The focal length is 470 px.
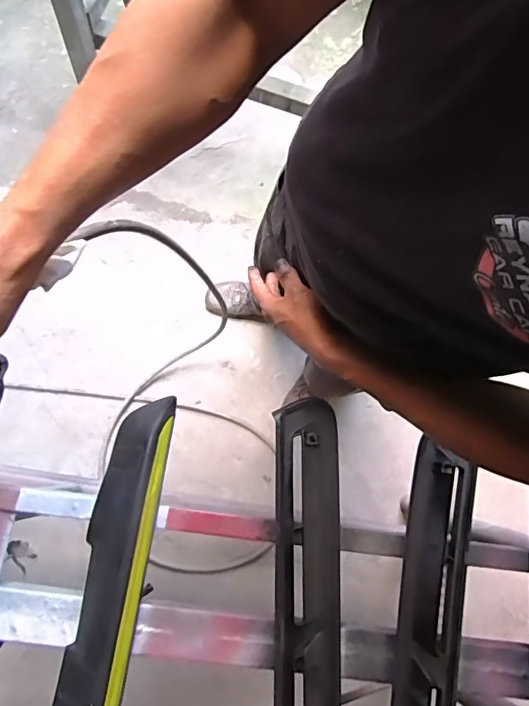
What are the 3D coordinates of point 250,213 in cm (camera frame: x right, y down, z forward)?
(-4.2, -46.1, 153.1)

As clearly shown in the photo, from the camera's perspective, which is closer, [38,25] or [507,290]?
[507,290]

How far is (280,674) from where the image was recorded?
540 millimetres

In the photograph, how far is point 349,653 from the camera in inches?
22.08

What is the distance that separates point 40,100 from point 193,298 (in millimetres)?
919

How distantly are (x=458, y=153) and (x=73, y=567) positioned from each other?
125.0 cm

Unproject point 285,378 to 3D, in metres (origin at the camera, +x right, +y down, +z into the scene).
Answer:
(0.066, 0.073, 1.420)

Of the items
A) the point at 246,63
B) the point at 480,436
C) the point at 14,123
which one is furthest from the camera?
the point at 14,123

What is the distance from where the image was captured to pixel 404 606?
0.571m

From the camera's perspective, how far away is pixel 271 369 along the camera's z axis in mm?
1427

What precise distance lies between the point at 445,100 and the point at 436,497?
0.500 m

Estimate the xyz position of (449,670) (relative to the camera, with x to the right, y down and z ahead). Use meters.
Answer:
(0.212, 0.360, 0.553)

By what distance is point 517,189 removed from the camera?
0.202 m

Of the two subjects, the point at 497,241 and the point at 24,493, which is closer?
the point at 497,241

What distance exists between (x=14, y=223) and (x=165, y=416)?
0.328 metres

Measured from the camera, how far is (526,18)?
0.528ft

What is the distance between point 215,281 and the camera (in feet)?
4.828

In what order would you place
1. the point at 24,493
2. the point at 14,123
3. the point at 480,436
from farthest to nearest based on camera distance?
the point at 14,123 > the point at 24,493 > the point at 480,436

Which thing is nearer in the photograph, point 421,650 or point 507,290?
point 507,290

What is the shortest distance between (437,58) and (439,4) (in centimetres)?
2.0

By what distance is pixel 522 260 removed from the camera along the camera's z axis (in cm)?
21.7

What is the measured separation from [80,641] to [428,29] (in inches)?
24.38

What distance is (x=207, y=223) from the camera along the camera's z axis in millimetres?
1506
